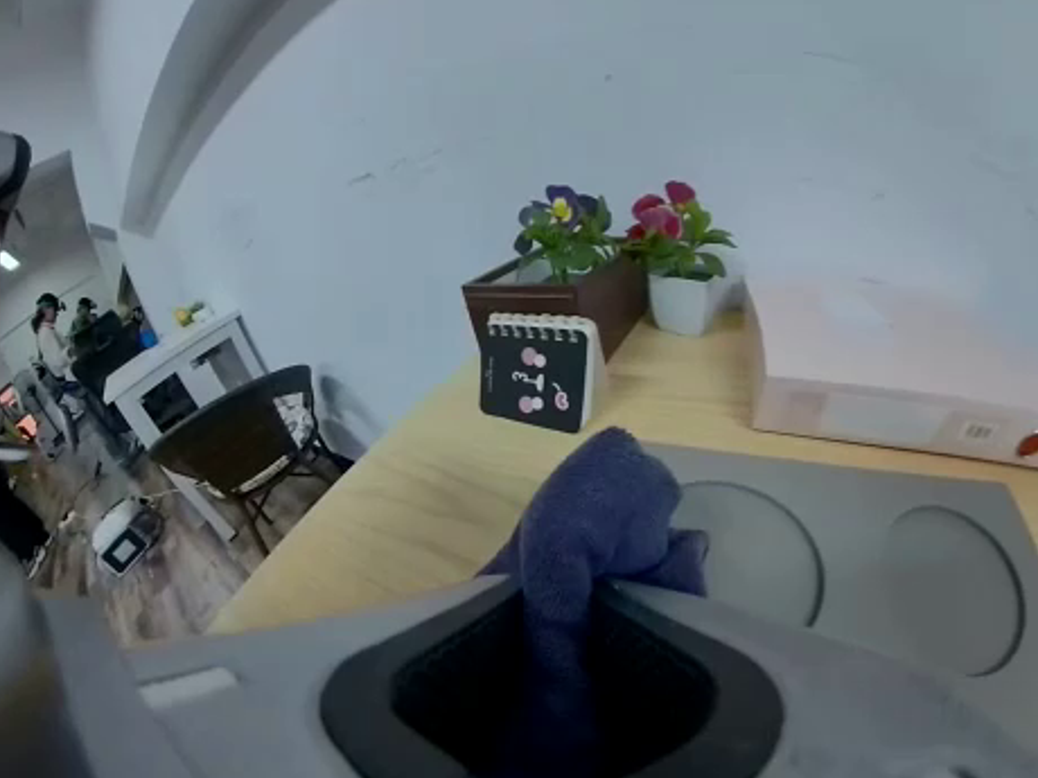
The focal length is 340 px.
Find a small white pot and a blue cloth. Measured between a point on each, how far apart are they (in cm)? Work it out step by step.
Small white pot: at (682, 305), depth: about 34.3 cm
Blue cloth: at (596, 522), depth: about 10.0 cm
Offset in the image plane: about 18.9 cm
Depth offset = 34.3 - 10.0 = 24.3 cm
Distance = sqrt(offset in the image plane^2 + depth offset^2) = sqrt(18.9^2 + 24.3^2) = 30.8 cm
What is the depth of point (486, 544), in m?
0.20
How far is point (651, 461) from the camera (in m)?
0.11
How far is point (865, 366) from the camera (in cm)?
18.4
